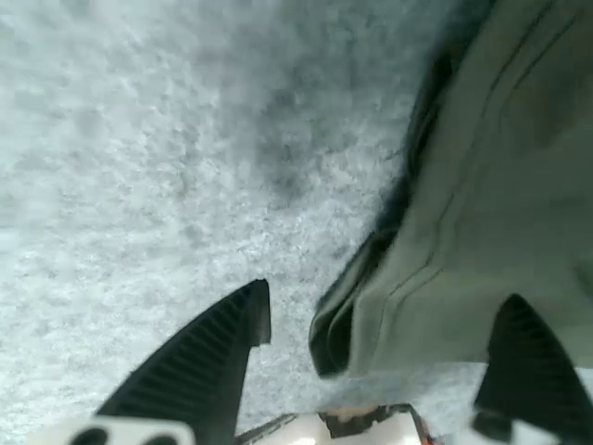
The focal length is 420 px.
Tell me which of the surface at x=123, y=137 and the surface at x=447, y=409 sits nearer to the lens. Closer: the surface at x=123, y=137
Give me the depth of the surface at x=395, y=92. Roughly 116 millimeters.
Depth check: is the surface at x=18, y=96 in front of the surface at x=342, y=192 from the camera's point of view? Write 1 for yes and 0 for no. 1
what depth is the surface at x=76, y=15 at About 98 millimeters from the camera.
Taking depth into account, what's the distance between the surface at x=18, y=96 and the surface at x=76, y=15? About 28 millimeters.
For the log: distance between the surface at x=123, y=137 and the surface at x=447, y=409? That's roughly 228 millimeters.
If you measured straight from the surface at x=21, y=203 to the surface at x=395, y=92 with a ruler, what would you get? Best guess: 115 millimeters.
